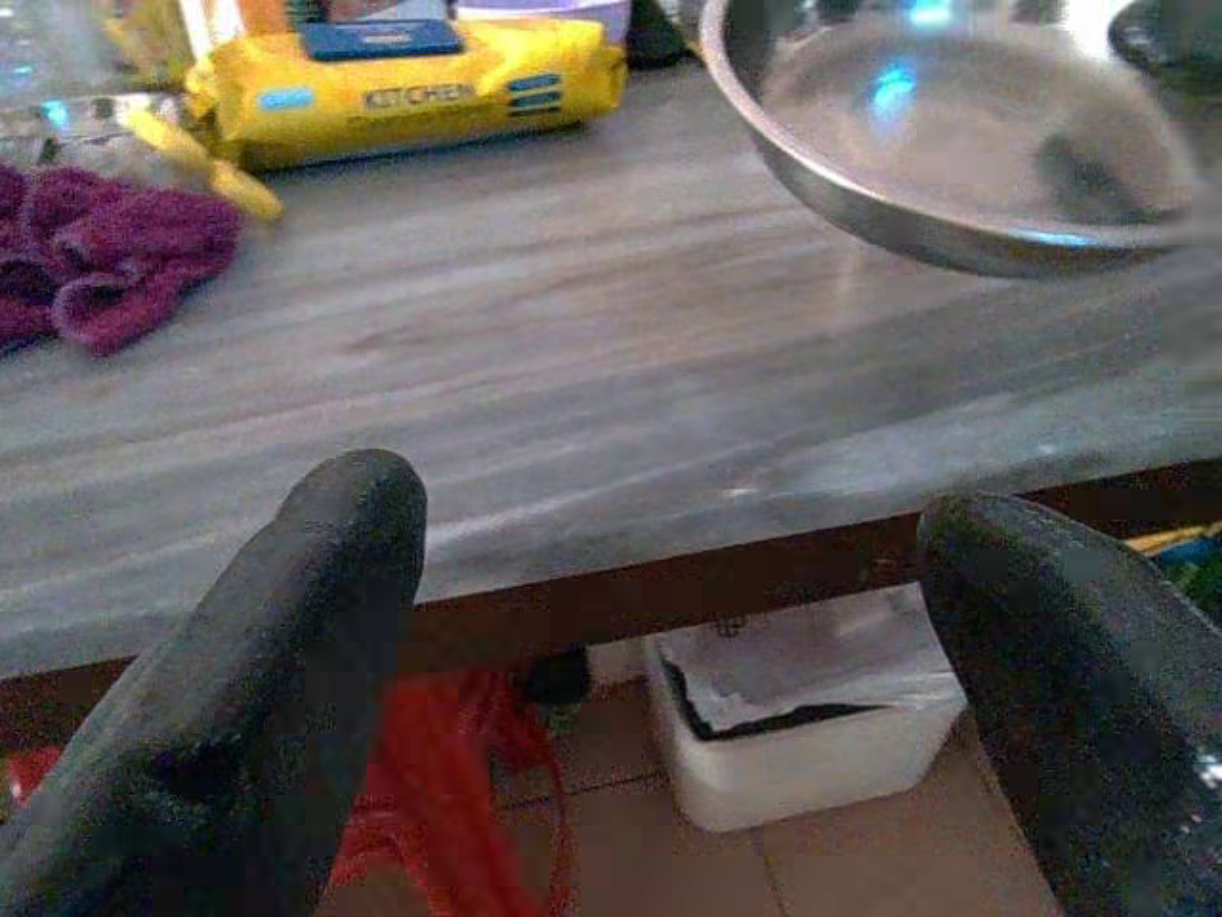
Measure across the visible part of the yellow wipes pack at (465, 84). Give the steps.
Real size ≈ 24.7 cm
Opposite edges: (191, 107), (625, 71)
Apparent size = √((625 - 191)² + (107 - 71)²) = 435 px
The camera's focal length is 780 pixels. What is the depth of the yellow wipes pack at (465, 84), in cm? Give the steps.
Distance from the camera = focal length × real size / apparent size = 780 × 24.7 / 435 = 44.3 cm
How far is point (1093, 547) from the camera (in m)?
0.08
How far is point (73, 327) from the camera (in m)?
0.26
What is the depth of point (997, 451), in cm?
20.8
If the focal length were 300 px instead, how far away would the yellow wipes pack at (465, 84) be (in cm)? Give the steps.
Distance from the camera = focal length × real size / apparent size = 300 × 24.7 / 435 = 17.0 cm
